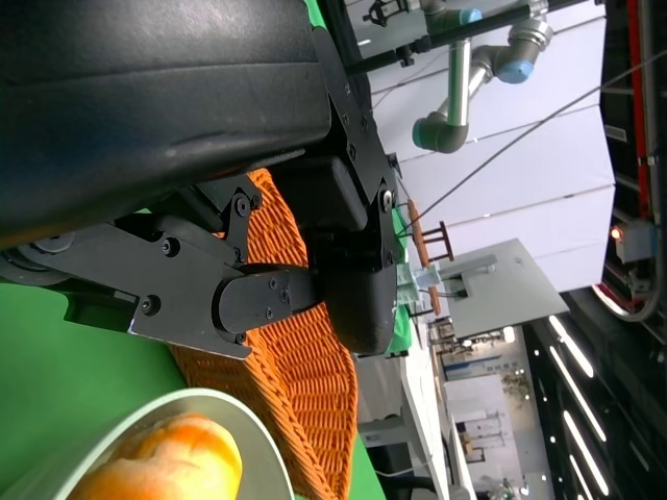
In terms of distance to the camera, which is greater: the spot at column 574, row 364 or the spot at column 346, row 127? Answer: the spot at column 574, row 364
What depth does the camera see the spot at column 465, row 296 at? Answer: 1.44 m
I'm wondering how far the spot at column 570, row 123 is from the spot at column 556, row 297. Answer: 0.92 m
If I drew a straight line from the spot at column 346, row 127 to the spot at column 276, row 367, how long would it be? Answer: 0.40 m
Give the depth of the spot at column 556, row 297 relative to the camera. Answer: 1.29 m
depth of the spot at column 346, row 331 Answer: 0.14 m
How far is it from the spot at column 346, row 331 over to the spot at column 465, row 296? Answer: 1.38 m
